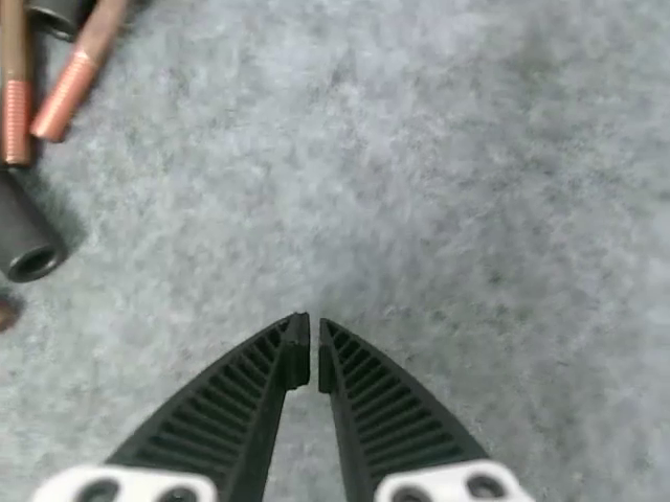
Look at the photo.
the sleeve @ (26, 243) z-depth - 14 cm.
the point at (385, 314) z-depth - 14 cm.
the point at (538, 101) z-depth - 15 cm.
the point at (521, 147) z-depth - 15 cm.
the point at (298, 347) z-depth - 12 cm.
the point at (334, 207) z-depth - 15 cm.
